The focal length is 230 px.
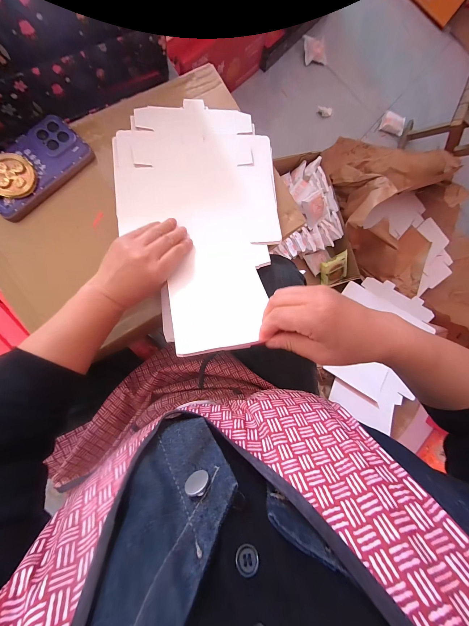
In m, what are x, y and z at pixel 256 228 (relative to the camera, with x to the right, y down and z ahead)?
(0.035, -0.133, 0.355)

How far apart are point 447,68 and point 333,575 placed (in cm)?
184.7

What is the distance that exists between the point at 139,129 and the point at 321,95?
3.094 feet

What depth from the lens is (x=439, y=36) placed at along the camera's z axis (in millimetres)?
1026

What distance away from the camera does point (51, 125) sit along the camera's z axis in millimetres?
317

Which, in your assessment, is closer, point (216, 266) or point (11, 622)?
point (11, 622)

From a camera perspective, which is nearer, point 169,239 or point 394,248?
point 169,239

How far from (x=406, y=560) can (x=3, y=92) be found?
1.893 ft

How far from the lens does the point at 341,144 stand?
851 mm

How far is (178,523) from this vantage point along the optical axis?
0.440ft

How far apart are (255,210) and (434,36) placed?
1534 millimetres

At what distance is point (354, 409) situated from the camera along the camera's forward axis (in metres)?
0.67

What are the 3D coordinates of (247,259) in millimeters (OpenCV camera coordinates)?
(19, -80, 339)

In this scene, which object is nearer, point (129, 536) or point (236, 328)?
point (129, 536)

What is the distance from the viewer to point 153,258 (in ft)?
0.86

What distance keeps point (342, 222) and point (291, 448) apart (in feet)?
2.64

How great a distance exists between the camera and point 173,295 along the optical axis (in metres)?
0.27

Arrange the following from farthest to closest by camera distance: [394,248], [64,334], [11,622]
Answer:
1. [394,248]
2. [64,334]
3. [11,622]

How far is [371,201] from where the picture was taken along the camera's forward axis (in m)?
0.65

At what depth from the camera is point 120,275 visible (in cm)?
25.9

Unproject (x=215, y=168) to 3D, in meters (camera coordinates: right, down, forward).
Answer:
(-0.030, -0.229, 0.361)

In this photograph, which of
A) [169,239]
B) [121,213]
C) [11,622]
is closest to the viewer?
[11,622]

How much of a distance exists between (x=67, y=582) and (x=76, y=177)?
0.42 metres
